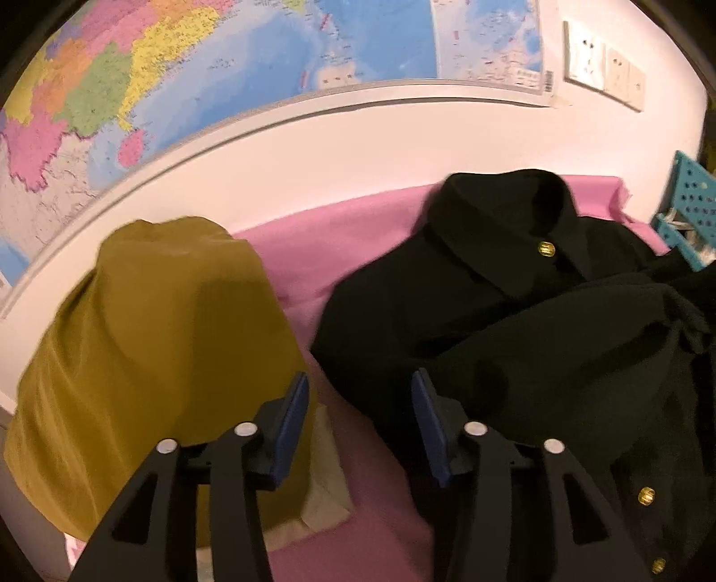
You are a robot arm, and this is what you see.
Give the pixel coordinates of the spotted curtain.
I can't see the spotted curtain here.
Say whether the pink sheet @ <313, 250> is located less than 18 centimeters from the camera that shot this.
No
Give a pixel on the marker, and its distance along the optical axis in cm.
I'd need a view that shows the marker, and this one doesn't.
